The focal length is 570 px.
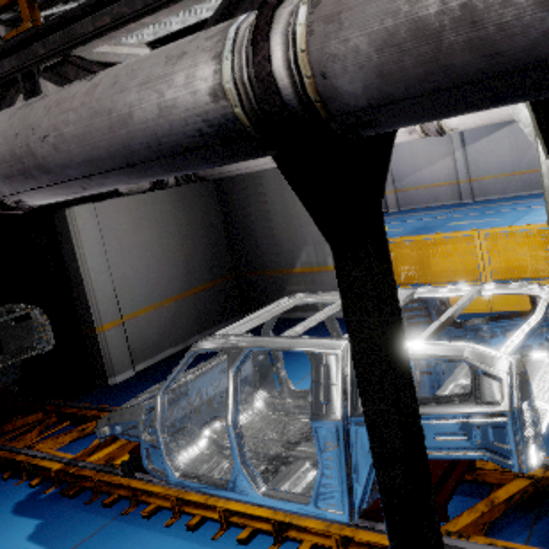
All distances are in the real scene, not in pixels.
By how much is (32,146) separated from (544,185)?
4.67 m

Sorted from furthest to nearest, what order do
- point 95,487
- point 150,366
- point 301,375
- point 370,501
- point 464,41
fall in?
point 150,366 → point 301,375 → point 95,487 → point 370,501 → point 464,41

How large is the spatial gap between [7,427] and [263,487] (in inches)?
239

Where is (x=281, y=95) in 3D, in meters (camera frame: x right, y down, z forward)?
(0.03, -0.56, 1.73)

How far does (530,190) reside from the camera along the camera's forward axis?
24.1 meters

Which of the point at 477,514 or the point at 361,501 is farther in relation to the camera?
the point at 477,514

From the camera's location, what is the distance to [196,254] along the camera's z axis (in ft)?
40.7

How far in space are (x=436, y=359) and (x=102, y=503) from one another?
4.50m

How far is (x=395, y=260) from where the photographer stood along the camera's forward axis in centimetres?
1077

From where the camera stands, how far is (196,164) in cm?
221

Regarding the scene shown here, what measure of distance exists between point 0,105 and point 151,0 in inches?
59.8

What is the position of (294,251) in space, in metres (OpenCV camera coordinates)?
(0.48, -0.54, 12.00)

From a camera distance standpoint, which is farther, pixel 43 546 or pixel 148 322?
pixel 148 322

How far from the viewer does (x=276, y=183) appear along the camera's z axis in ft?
38.7

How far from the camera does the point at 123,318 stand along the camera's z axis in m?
11.0

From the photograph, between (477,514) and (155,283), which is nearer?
(477,514)

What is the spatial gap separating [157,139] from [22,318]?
1112cm

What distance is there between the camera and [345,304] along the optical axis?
8.04 ft

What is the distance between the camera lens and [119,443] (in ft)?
25.0

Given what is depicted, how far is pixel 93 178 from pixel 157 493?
15.6 ft

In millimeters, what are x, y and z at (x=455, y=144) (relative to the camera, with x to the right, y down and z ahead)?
(8590, -6171, 25437)

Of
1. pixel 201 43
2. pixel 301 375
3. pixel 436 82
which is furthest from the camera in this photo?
pixel 301 375

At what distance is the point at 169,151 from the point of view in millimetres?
2161
